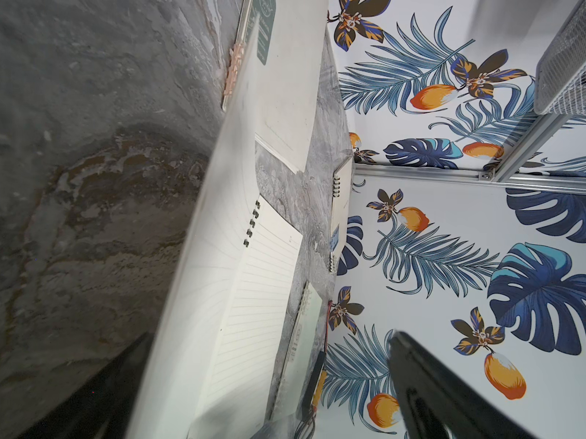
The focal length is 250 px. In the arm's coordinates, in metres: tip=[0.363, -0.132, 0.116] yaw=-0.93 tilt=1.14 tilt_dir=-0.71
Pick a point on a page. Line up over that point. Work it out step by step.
Page: at (238, 380)
Spot straight below the gripper: (110, 281)
Gap right in the image ≈ 0.110 m
Gap up in the image ≈ -0.179 m
Image right, in the arm's axes = (cos(yaw), sin(yaw)) = (cos(-0.93), sin(-0.93)) = (0.598, -0.802)
Image up, in the arm's axes = (-sin(yaw), cos(yaw)) = (0.802, 0.598)
Move = gap right · image right + gap up · image up = 0.110 · (0.598, -0.802) + (-0.179) · (0.802, 0.598) = (-0.078, -0.195) m
Target = tip + move = (0.363, -0.132) + (-0.078, -0.195) = (0.285, -0.327) m
Distance to move = √((-0.078)² + (-0.195)²) = 0.210 m
Already lined up (within 0.02 m)? 0.210 ≥ 0.02, so no
